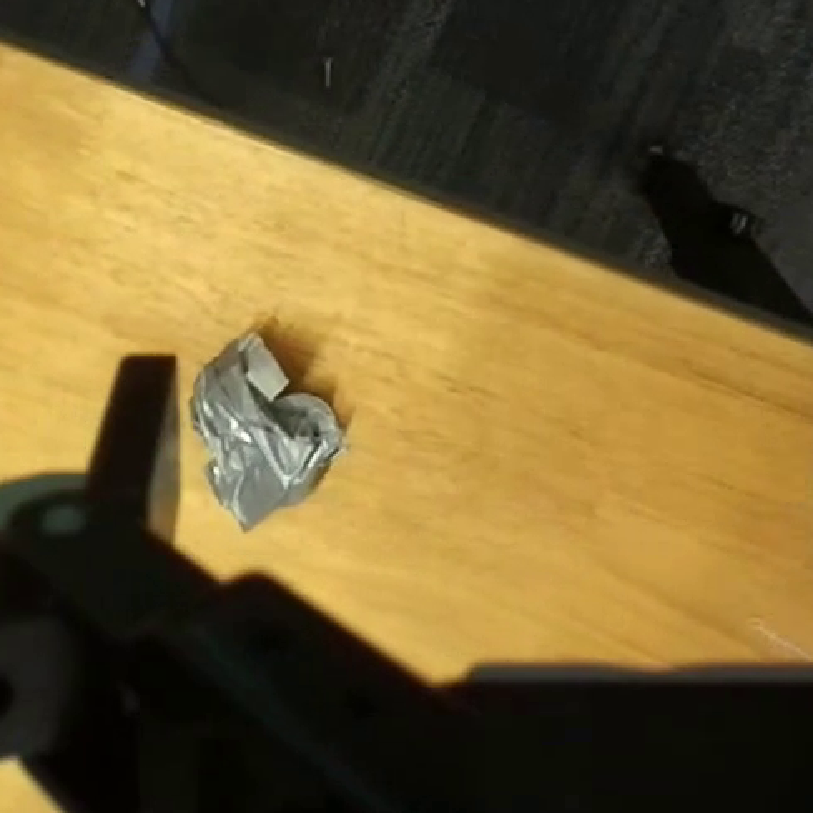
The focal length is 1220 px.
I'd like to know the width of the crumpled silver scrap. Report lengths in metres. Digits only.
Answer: 0.049
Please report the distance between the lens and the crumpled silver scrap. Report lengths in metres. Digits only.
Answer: 0.361
